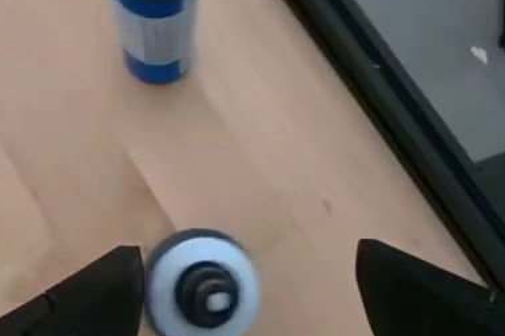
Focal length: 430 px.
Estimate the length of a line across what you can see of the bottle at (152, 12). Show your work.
Physical size ≈ 2.9 cm
Endpoints: (115, 12), (195, 12)
Size in the image = 195 − 115 = 80 px
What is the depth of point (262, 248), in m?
0.20
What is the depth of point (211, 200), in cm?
19.9
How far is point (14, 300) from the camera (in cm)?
18.2
